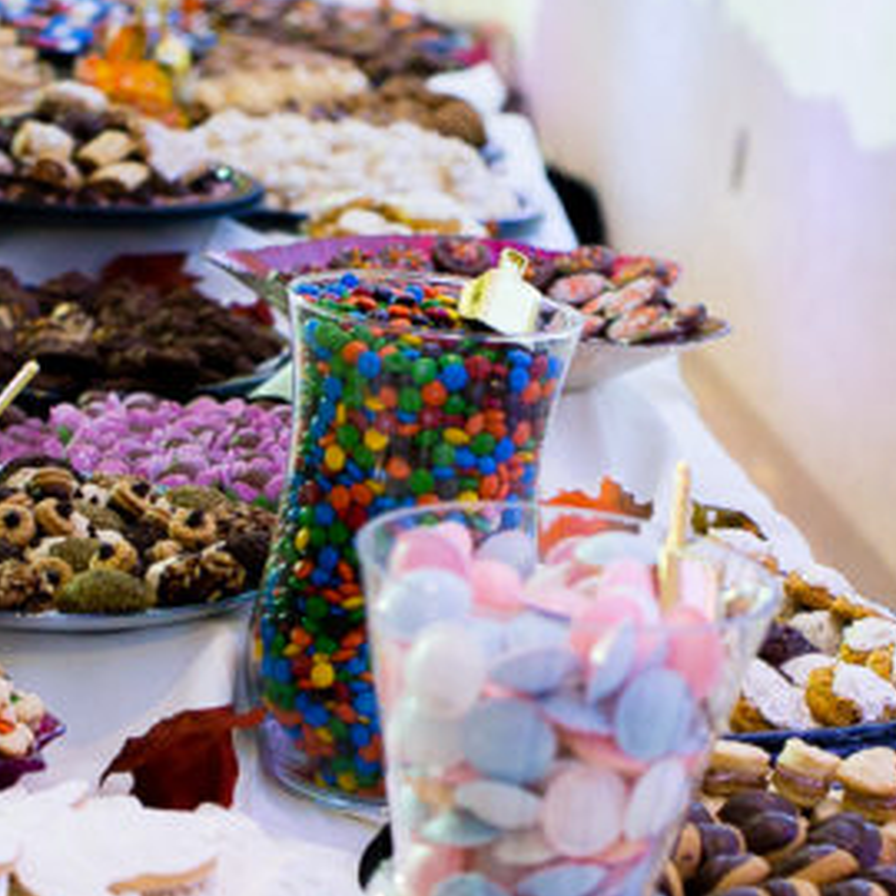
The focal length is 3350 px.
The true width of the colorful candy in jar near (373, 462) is 0.12 m.
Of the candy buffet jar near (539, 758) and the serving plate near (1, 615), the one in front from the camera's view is the candy buffet jar.
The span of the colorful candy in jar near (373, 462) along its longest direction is 0.28 m.
